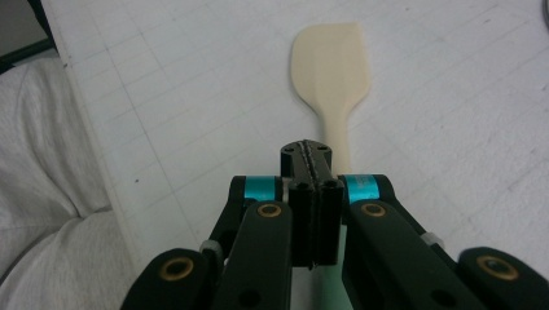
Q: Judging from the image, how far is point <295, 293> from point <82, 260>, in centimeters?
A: ~18 cm
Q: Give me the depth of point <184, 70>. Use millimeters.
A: ~165 mm
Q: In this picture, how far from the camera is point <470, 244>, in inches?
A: ~4 in
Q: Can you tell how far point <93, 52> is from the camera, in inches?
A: ~7 in
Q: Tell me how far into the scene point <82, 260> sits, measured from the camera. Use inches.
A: ~8 in
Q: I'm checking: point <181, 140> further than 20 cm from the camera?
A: no
